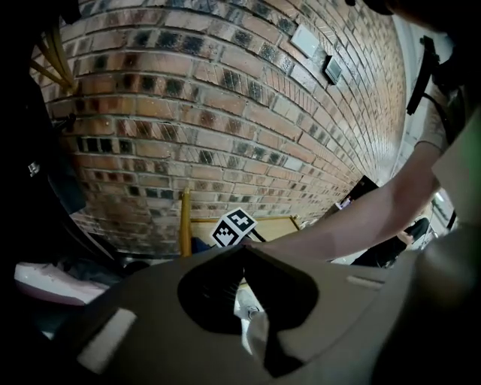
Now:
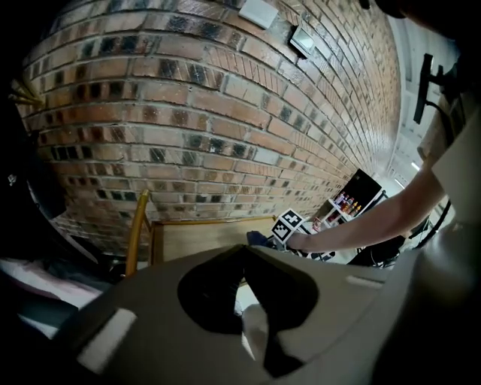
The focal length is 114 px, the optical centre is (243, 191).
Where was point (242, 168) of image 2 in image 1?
[273, 172]
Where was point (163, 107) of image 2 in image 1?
[221, 115]
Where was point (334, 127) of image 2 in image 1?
[347, 140]
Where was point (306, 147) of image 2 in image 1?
[323, 156]
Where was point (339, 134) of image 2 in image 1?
[350, 146]
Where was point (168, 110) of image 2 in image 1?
[225, 119]
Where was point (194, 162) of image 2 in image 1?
[236, 165]
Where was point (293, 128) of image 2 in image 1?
[316, 142]
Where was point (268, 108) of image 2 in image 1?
[301, 125]
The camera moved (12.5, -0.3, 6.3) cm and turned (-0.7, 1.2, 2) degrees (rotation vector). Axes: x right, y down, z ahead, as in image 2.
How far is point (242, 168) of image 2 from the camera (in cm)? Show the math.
Same point in image 1: (273, 172)
Lens distortion: small
Corrected for the turn = (273, 172) rotated by (0.7, -1.2, -2) degrees = (270, 170)
Disparity in x = 270 - 242 = 28 px
Pixels from centre = 270 - 243 = 27 px
Depth = (focal length * move right - pixels from centre * move ahead) / disparity = (114 * 12.5 - 27 * 6.3) / 28 = (1425 - 170.1) / 28 = 1254.9 / 28 = 44.8 cm
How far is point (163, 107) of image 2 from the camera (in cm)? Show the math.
Same point in image 1: (221, 115)
Lens distortion: too large to triangulate
Depth: about 21.1 cm
